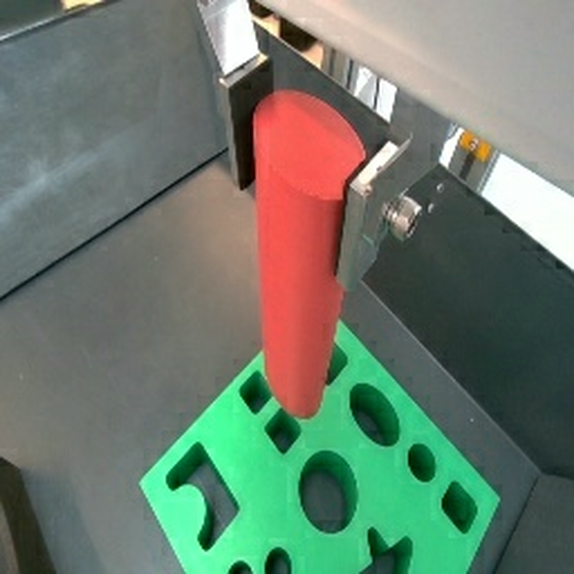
<question>Estimate the distance from the camera to the surface at x=339, y=39.</question>
<answer>approximately 3.3 inches</answer>
<question>I'd like the distance from the camera to the surface at x=36, y=422.</question>
<answer>approximately 14.7 inches</answer>
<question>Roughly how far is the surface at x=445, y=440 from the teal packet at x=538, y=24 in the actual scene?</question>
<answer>There isn't a teal packet in this view.</answer>
<question>How far into the scene is the green block at x=326, y=494, counting from the camera?</question>
<answer>approximately 13.8 inches</answer>
